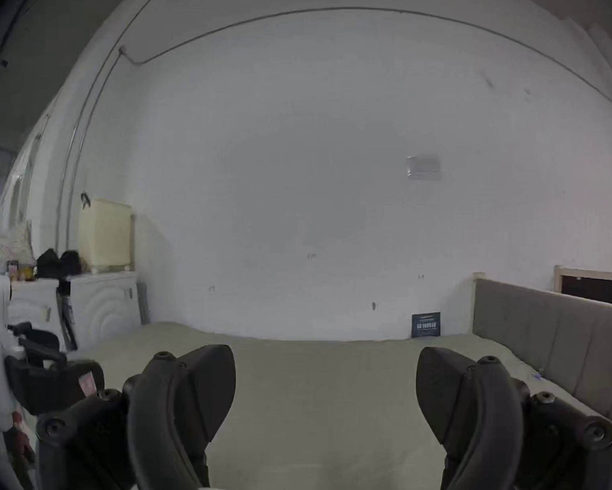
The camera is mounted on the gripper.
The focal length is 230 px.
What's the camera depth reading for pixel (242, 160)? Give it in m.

about 1.34 metres

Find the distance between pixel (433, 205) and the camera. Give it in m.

about 1.14 metres

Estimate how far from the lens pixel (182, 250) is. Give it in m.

about 1.39 metres

